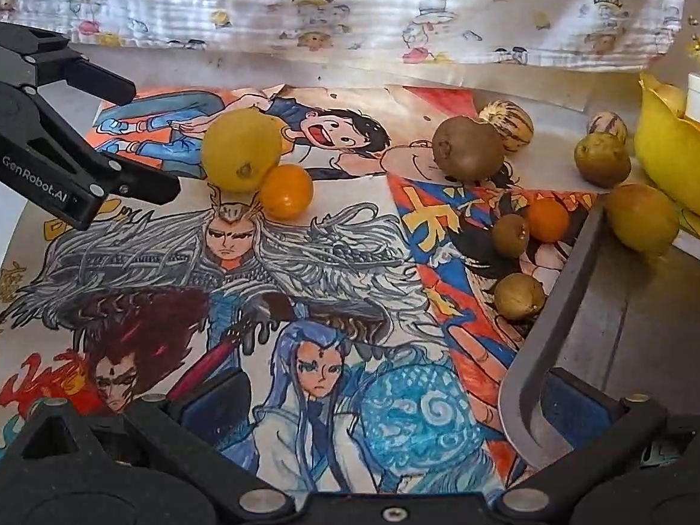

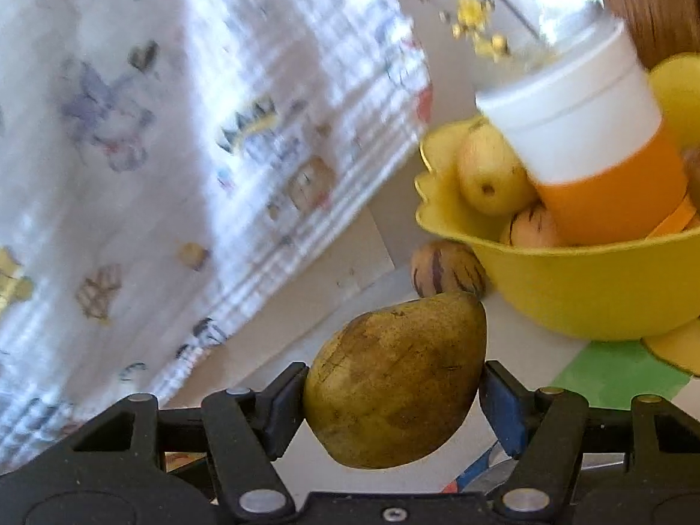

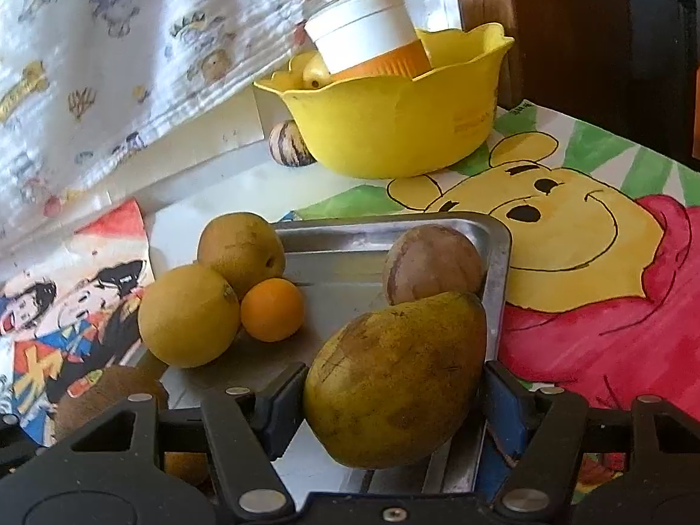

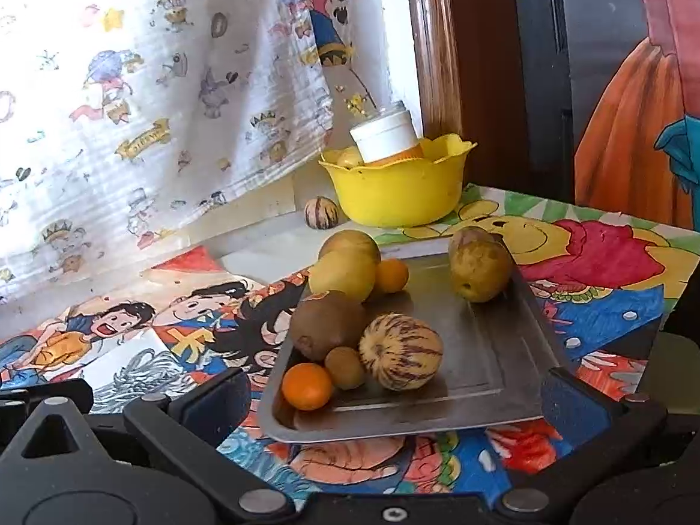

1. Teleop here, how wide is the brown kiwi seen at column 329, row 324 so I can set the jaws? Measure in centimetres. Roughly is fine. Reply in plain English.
6cm or so.
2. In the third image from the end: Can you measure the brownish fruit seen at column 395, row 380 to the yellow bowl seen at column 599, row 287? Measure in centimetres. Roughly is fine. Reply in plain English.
Approximately 11cm.
